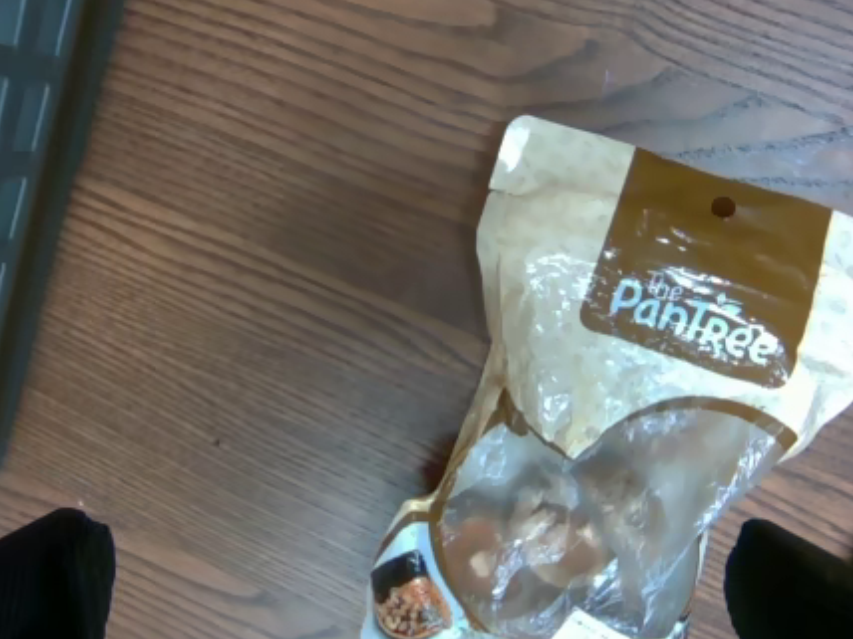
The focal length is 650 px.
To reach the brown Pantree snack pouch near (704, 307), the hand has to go right.
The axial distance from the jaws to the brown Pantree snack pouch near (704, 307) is 5 inches.
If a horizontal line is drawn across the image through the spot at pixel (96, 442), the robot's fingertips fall below it.
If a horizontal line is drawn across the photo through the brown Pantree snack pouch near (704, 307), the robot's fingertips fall below it.
